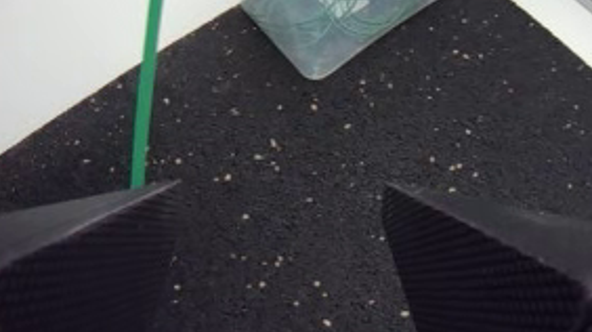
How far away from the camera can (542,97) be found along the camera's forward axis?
410 mm

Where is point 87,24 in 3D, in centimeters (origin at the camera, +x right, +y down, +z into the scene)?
(-25.6, -16.4, 52.4)

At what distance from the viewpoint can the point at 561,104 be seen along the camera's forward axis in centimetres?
40.5

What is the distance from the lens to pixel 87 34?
51.6 cm

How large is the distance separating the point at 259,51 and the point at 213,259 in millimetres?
209

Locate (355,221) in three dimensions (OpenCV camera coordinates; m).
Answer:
(0.048, 0.046, 0.387)

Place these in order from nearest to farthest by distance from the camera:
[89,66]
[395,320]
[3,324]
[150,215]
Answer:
1. [3,324]
2. [150,215]
3. [395,320]
4. [89,66]

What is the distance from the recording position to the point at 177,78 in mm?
460

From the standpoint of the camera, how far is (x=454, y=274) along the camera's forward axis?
85 mm

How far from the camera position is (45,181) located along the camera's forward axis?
428mm

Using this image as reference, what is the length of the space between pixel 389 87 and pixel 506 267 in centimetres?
38.1

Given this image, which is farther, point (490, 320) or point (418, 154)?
point (418, 154)

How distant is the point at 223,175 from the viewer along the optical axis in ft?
1.362

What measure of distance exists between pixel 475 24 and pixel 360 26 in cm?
13.7

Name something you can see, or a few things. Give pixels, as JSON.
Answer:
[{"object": "cable tie", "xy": [152, 30]}]

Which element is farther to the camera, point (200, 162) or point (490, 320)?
point (200, 162)

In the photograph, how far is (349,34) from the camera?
0.408 m

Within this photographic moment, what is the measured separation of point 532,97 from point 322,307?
269mm
